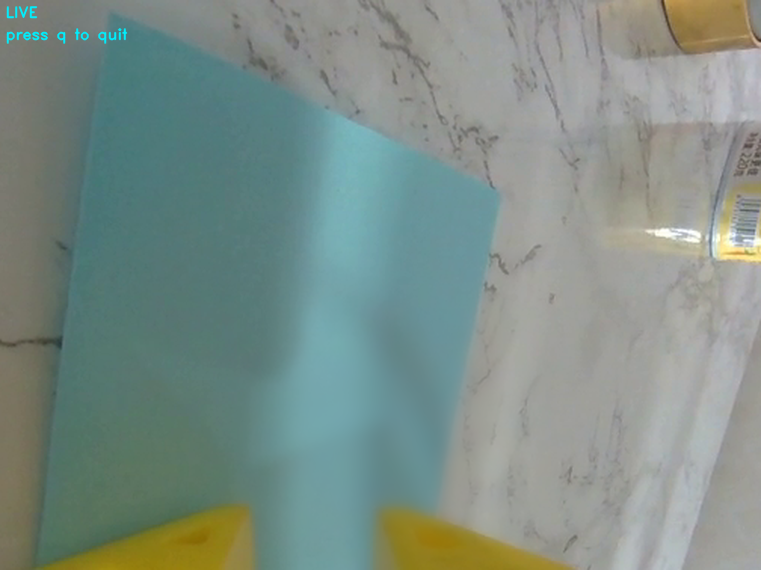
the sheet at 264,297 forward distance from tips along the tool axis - 1.1 cm.
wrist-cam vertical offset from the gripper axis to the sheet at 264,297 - Up: 3.7 cm.
